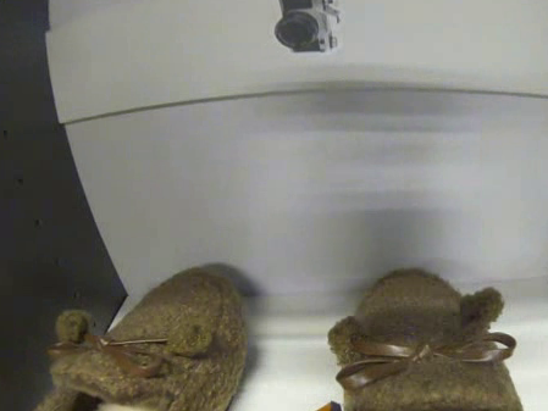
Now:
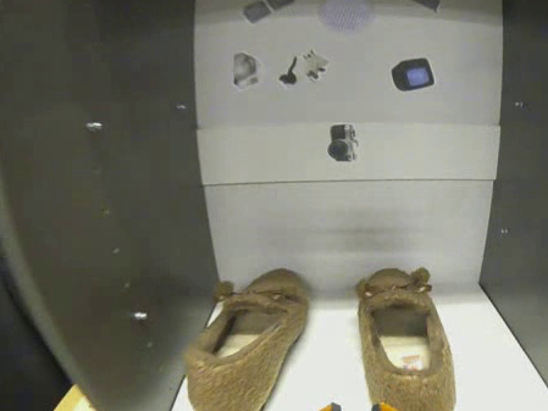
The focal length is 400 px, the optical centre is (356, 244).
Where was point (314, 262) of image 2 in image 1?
[266, 245]
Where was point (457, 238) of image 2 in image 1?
[528, 199]
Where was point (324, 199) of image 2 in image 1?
[277, 127]
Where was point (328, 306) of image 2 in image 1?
[294, 331]
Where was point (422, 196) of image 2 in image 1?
[472, 124]
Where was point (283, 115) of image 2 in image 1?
out of view
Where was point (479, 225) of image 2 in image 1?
out of view
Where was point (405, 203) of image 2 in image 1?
[438, 135]
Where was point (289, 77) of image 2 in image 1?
out of view
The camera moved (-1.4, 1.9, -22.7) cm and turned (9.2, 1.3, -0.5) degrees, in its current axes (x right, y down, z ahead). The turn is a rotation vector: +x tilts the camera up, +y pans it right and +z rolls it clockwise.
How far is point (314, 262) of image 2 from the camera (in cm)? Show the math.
Match in image 1: (266, 245)
Lens distortion: small
Without the rotation = (266, 245) rotated by (-9.2, -1.3, 0.5) degrees = (255, 309)
Disparity in x = 255 - 314 = -59 px
Pixels from centre = 255 - 356 = -101 px
Depth = (focal length · move right - pixels from centre · move ahead) / disparity = (400 · (-1.4) - (-101) · (-22.7)) / (-59) = (-560 - 2292.7) / (-59) = -2852.7 / (-59) = 48.4 cm
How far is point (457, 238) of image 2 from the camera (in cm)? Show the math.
Match in image 1: (528, 199)
Lens distortion: too large to triangulate
Depth ≈ 48.5 cm
